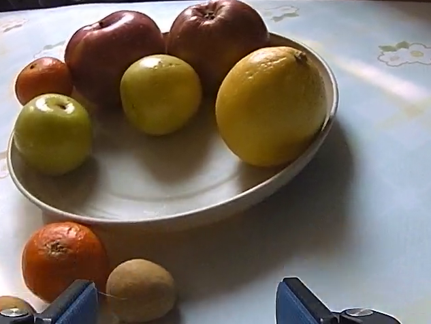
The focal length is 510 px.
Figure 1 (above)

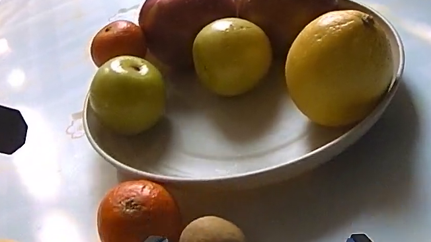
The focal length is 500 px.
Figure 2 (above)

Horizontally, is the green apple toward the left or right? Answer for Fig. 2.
left
